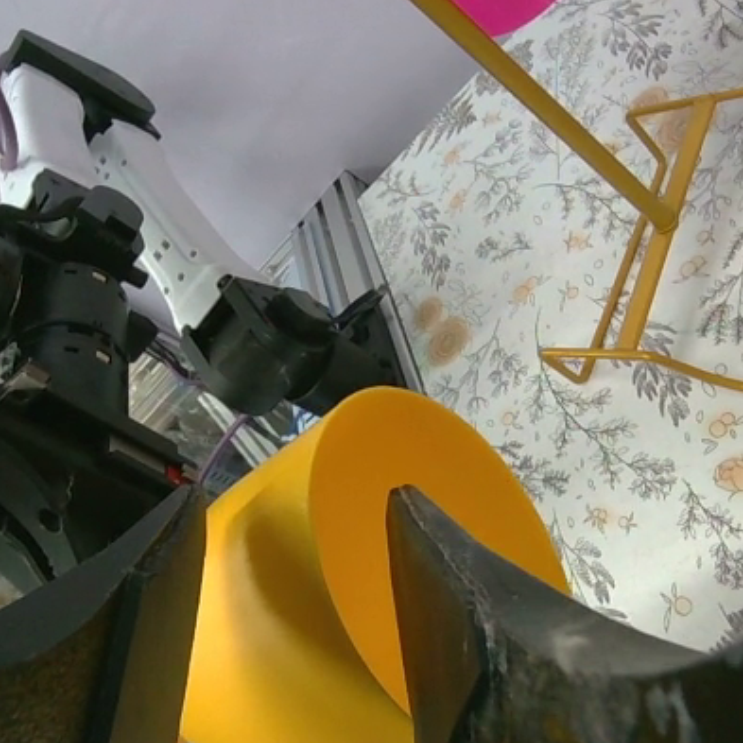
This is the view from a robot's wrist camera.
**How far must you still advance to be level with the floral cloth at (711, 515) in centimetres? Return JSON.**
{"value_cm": 10.0}

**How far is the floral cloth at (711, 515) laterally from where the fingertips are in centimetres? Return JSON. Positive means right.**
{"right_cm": 19.4}

